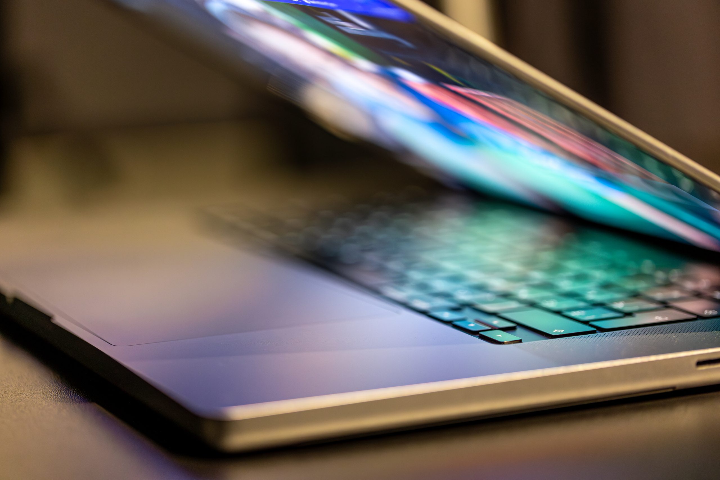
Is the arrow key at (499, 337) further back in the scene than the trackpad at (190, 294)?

No.

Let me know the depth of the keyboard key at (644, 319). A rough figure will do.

35 cm.

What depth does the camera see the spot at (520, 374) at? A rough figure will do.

30 cm.

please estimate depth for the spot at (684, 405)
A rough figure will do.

32 cm.

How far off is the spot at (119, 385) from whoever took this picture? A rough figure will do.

32 cm.

